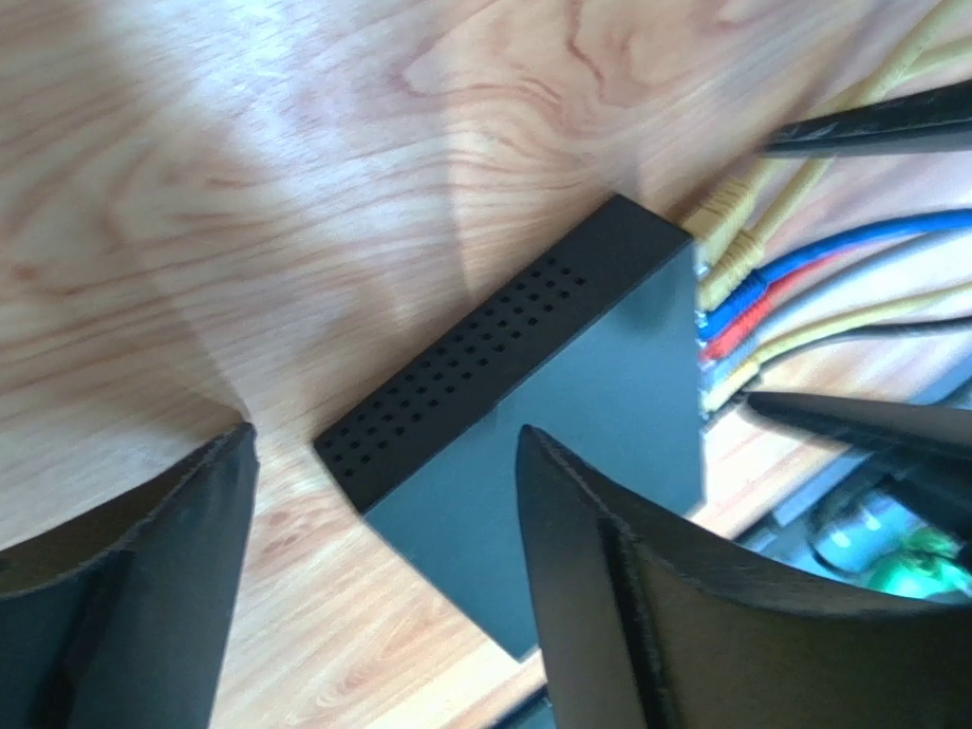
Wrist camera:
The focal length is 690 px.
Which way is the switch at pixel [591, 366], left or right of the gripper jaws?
Right!
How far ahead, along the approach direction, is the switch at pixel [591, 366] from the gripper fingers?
The switch at pixel [591, 366]: 25 millimetres.
